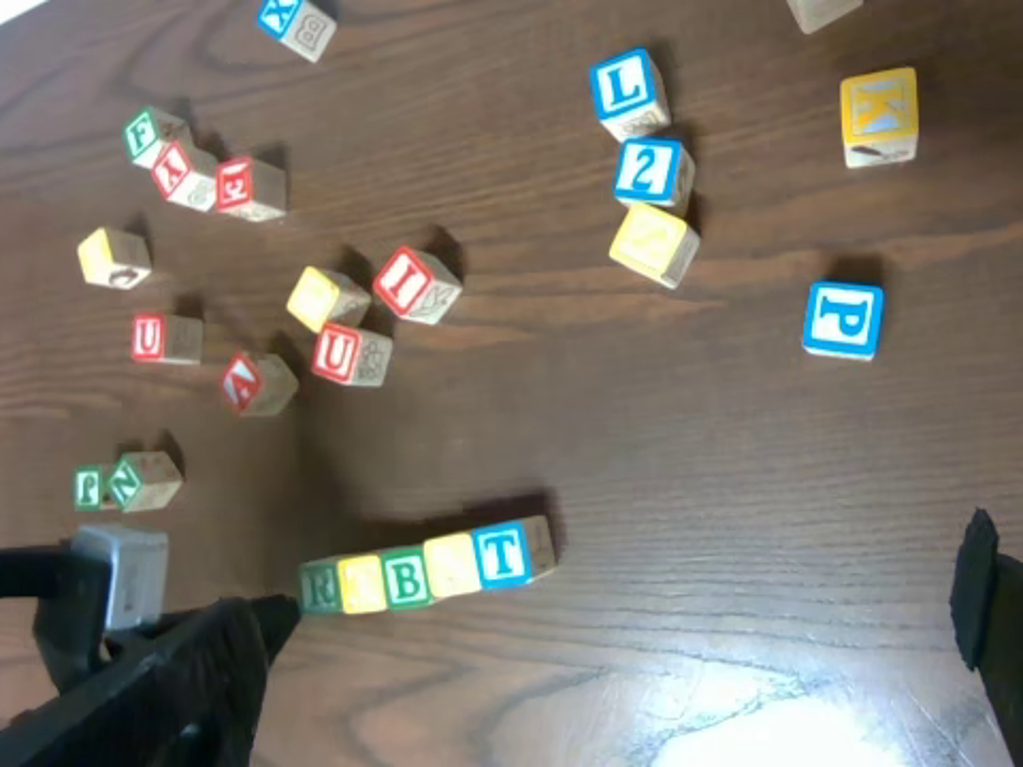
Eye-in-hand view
Taking image rows numbered from the top, is the row of the yellow cube @ (x=881, y=109) minus the row of the blue-framed cube @ (x=842, y=327) negative or positive? -> Negative.
Starting above the yellow block @ (x=450, y=552), does the gripper need to move left in the image to reach the yellow cube @ (x=881, y=109)? -> No.
When swapping the yellow cube @ (x=881, y=109) and the yellow block @ (x=450, y=552), which object travels toward the right of the frame: the yellow block @ (x=450, y=552) or the yellow cube @ (x=881, y=109)? -> The yellow block.
